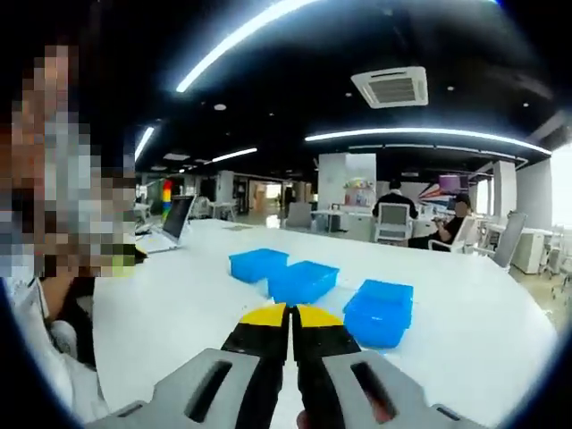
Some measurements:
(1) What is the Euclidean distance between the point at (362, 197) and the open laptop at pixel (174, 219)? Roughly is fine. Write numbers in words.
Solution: Three hundred sixty-eight centimetres
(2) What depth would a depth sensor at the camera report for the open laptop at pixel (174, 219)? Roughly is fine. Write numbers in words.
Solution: Eighty-seven centimetres
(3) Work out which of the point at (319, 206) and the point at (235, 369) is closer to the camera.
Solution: The point at (235, 369)
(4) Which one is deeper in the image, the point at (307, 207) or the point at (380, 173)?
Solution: The point at (380, 173)
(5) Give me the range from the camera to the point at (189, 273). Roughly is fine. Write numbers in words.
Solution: Fifty-two centimetres
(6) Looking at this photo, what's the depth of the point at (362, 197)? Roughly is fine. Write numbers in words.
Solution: Three hundred eighty-two centimetres
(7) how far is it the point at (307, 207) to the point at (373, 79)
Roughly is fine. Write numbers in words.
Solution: Two hundred fifty-six centimetres
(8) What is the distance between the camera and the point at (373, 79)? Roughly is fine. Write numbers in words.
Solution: One hundred sixty-two centimetres
